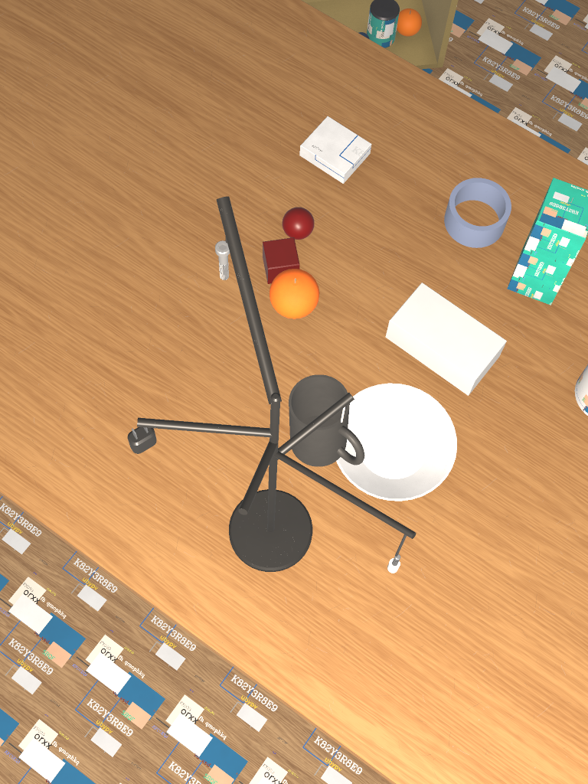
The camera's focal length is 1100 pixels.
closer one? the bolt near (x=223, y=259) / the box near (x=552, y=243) the bolt
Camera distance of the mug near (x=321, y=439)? 127 cm
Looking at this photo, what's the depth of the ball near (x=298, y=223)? 161 cm
